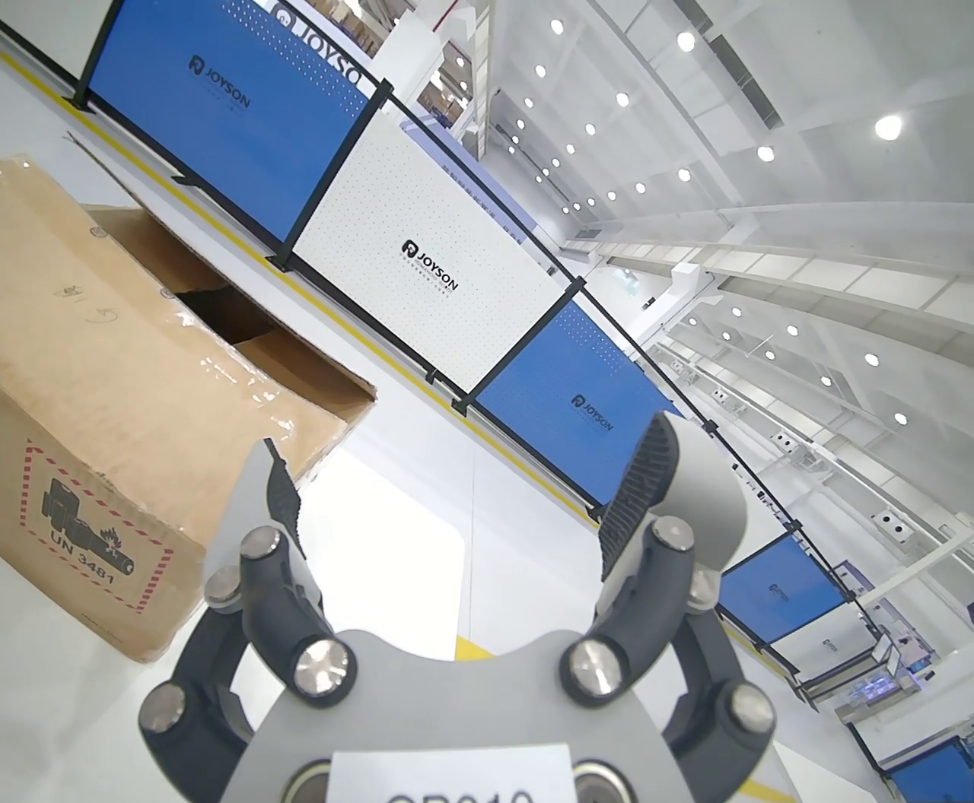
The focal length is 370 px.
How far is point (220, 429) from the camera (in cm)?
24.1
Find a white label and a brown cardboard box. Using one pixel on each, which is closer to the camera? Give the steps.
White label: pixel (498, 773), depth ≈ 4.6 cm
Brown cardboard box: pixel (133, 417), depth ≈ 20.5 cm
Comparison: 4.6 < 20.5
Answer: white label
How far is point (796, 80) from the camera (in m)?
3.562
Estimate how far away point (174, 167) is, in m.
2.016
